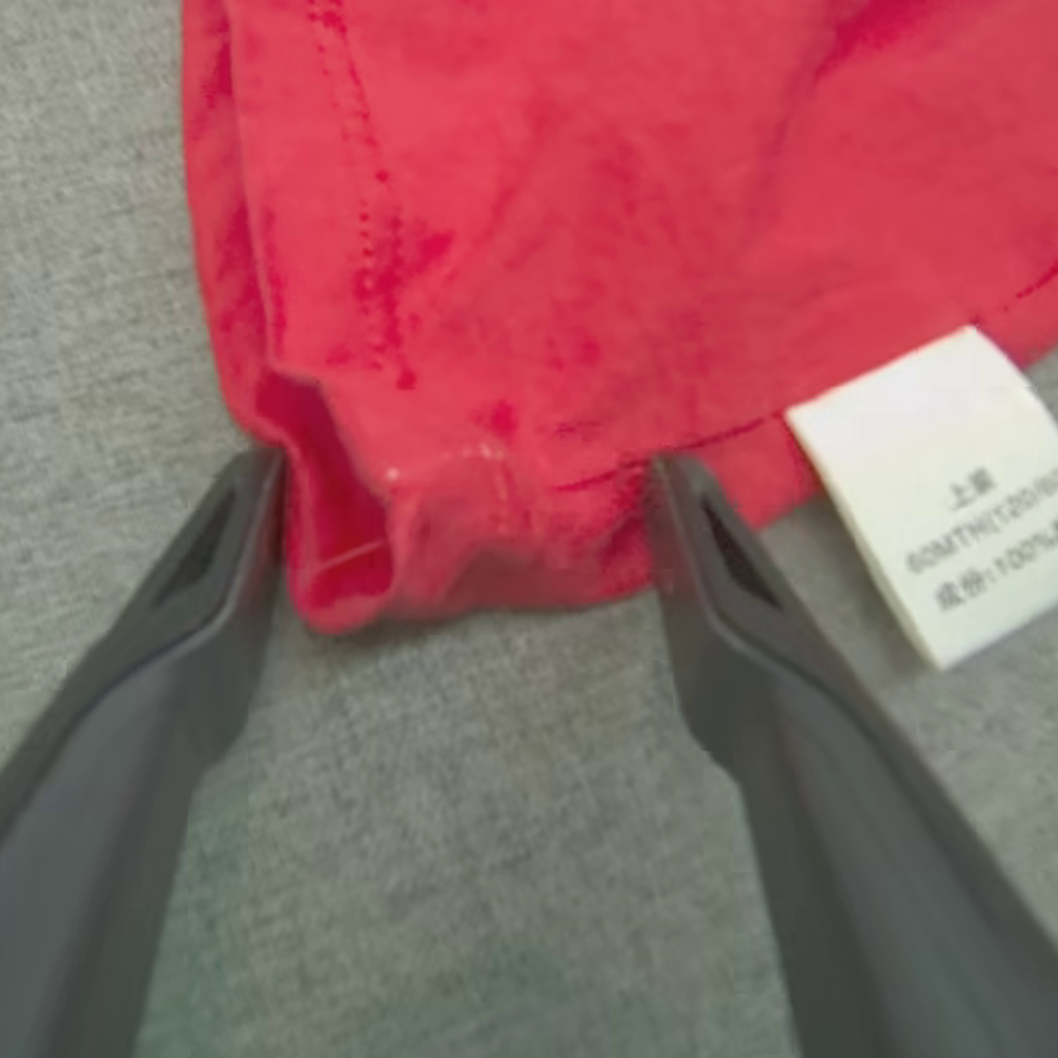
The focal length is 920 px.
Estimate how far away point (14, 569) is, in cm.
9.2
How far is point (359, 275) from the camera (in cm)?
10.6
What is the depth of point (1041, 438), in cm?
9.9
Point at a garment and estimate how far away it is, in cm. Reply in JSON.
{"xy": [721, 80], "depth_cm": 11.2}
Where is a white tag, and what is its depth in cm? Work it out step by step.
Pixel: (931, 440)
Edges: (890, 365), (1033, 619)
Size in pixels = sqrt((1033 - 890)**2 + (619 - 365)**2) = 291 px
Physical size ~ 3.1 cm
Depth = focal length * physical size / size in pixels = 920 * 3.1 / 291 = 9.8 cm
